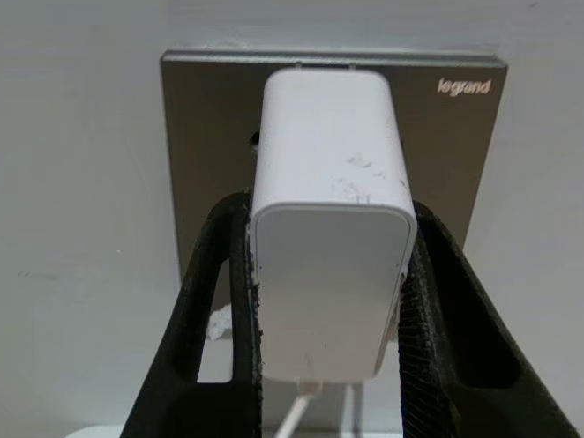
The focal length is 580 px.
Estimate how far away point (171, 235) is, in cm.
17.9
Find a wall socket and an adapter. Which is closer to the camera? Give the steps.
Wall socket: at (209, 132), depth ≈ 14.8 cm
Adapter: at (328, 263), depth ≈ 11.0 cm
Depths: 11.0 < 14.8
Closer to the camera: adapter
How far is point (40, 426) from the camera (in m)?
0.233
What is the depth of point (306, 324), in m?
0.122
